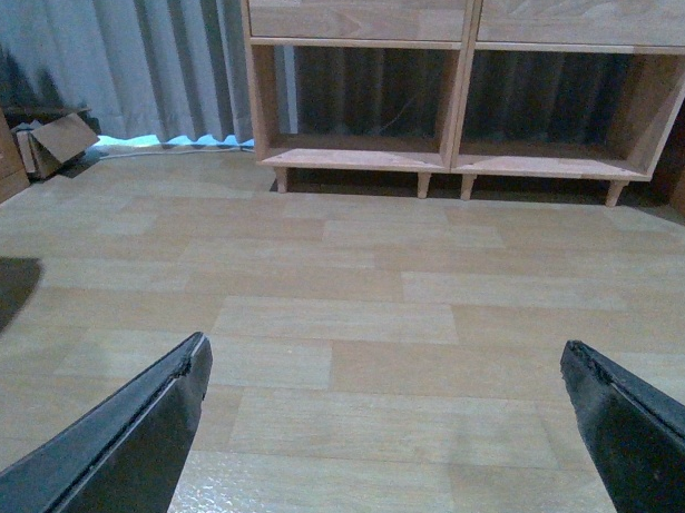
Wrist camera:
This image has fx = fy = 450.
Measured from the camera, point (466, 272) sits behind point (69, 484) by 99.4 centimeters.
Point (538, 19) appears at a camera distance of 110.6 centimeters.
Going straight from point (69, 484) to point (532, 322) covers 94.9 centimeters.
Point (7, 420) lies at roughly 68.6 centimeters from the camera.
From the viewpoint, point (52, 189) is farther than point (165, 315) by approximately 54.7 centimeters.
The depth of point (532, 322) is 90.2 centimeters.
